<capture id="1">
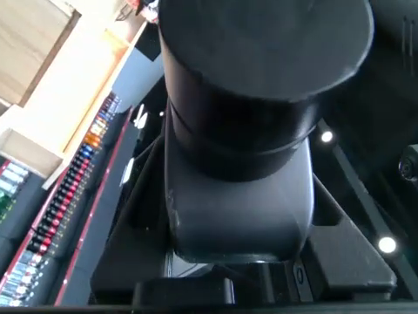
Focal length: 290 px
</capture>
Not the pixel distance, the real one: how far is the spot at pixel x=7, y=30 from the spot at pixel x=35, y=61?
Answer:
83 mm
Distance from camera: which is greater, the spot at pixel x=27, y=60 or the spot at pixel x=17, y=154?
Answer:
The spot at pixel x=17, y=154
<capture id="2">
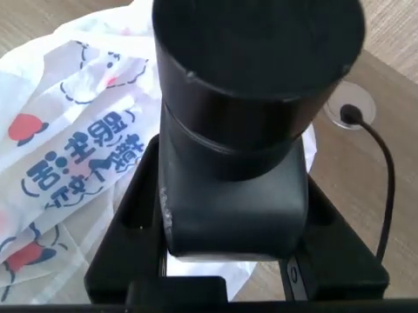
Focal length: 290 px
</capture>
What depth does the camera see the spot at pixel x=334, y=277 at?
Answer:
70 mm
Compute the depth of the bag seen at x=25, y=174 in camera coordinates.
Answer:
219 mm
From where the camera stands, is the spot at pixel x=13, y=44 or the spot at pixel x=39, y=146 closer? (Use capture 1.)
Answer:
The spot at pixel x=13, y=44
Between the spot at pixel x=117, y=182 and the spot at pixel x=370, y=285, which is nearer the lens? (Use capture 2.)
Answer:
The spot at pixel x=370, y=285
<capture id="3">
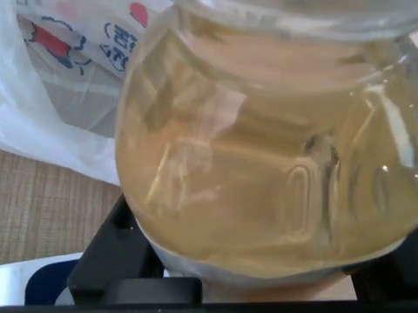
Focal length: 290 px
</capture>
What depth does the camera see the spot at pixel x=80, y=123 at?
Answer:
252 mm
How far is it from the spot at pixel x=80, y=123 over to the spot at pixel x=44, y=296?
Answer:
150 mm
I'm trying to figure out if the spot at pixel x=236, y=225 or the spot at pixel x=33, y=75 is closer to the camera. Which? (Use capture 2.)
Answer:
The spot at pixel x=236, y=225
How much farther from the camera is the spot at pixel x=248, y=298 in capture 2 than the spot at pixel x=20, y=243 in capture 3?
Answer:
39 mm
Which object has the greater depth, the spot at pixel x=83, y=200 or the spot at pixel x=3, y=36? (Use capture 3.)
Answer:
The spot at pixel x=83, y=200
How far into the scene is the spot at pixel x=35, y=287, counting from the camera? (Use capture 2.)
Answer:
212 mm
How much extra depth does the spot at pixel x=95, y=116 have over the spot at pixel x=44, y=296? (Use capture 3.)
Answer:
125 mm
